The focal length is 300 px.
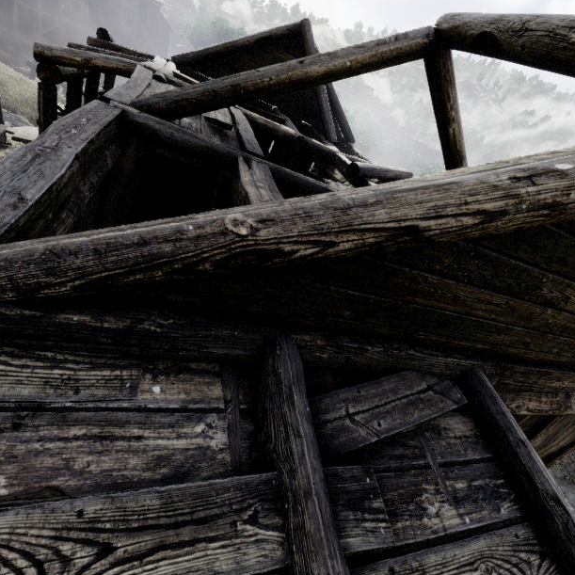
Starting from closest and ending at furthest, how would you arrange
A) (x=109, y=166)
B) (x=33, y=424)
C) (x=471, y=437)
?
(x=33, y=424), (x=471, y=437), (x=109, y=166)

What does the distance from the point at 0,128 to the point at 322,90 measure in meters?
13.3

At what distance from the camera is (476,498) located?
2306 millimetres

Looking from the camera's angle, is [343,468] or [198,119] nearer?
[343,468]

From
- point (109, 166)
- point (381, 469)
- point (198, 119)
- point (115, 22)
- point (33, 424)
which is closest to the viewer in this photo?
point (33, 424)

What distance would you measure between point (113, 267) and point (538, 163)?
237 cm

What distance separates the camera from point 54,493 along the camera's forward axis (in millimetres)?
1332

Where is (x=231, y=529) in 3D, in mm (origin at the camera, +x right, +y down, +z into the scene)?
(-272, 1176, 1447)

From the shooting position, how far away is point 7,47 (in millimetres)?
30606

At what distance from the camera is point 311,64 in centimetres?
500

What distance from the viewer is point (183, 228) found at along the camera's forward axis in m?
1.60

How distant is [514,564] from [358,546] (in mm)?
1382

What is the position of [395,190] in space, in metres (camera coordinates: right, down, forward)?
(0.59, -0.53, 1.66)

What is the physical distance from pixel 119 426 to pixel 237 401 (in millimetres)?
685

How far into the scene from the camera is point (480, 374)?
3.11 m

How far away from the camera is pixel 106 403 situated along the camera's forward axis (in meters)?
1.65

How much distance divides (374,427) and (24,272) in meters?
2.33

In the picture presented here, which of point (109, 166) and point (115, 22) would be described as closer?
point (109, 166)

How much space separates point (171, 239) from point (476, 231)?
1.69m

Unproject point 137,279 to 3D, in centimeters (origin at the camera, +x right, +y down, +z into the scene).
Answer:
(-80, -4, 159)

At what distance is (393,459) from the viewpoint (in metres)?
2.21

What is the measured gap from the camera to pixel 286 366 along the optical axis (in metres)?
2.08

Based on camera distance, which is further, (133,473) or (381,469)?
(381,469)
